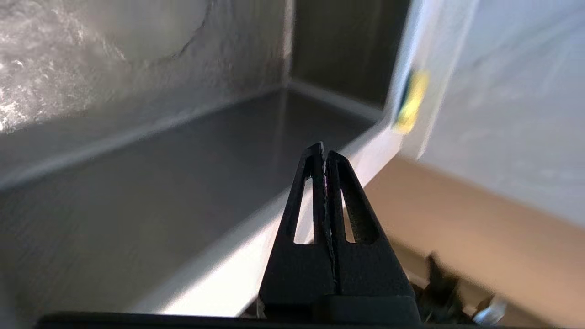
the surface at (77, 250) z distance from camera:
24 cm
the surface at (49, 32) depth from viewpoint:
28 cm
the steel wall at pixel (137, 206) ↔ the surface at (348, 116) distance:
35 cm
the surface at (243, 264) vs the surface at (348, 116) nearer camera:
the surface at (243, 264)
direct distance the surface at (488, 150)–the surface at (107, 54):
61 cm
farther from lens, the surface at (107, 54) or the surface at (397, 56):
the surface at (397, 56)
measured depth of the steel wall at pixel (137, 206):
29 cm
